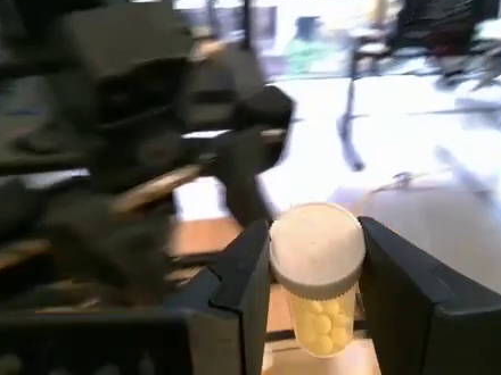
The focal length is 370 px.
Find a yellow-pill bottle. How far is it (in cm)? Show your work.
Location: (315, 232)
Endpoints: (278, 280), (356, 280)
Span in the image = 356 - 278 = 78 px
Physical span: about 2.0 cm
Depth = focal length * physical span / span in the image = 370 * 2.0 / 78 = 9.5 cm
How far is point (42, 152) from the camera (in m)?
0.845
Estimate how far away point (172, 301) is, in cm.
6.2
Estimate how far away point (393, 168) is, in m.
2.484
